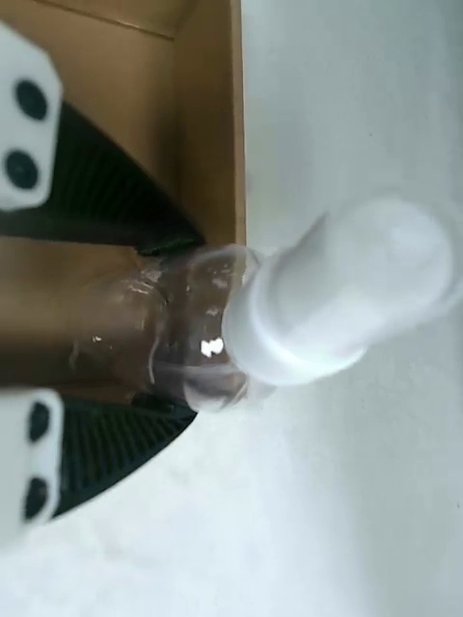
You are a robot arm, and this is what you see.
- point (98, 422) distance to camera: 0.094 metres
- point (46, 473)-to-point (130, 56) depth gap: 0.104 metres
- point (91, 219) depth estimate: 0.095 metres
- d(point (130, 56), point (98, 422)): 0.157 metres
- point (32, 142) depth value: 0.072 metres
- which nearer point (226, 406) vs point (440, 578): point (226, 406)
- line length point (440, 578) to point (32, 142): 0.285 metres
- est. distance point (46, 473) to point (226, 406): 0.120 metres
